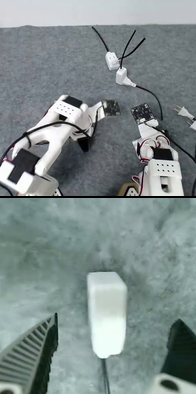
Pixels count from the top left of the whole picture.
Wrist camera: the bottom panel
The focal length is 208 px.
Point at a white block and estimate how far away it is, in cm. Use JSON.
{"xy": [106, 312], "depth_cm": 12.3}
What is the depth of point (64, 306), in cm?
15.4
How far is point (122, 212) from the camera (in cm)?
13.0
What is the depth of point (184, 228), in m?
0.129
